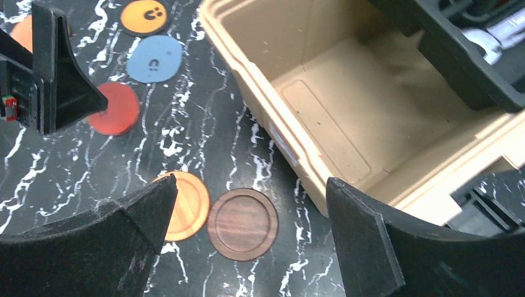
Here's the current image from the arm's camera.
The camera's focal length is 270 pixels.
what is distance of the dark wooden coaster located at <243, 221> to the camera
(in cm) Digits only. 33.8
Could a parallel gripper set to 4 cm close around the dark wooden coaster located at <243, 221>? No.
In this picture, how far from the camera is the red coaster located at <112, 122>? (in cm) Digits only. 38.5
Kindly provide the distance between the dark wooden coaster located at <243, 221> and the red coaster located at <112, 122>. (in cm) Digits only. 23.7
